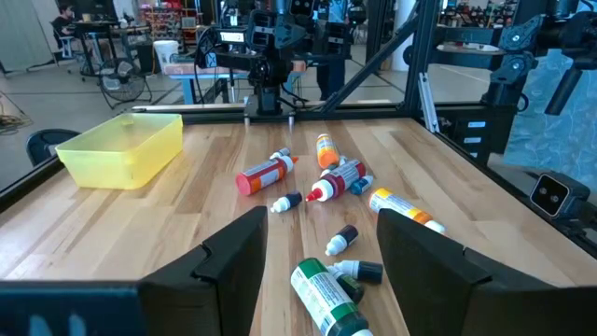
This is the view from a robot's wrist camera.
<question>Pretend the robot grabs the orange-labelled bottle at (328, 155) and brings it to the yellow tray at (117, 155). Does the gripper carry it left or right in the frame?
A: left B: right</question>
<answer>A: left</answer>
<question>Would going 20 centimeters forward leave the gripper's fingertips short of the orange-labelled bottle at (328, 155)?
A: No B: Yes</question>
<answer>B: Yes</answer>
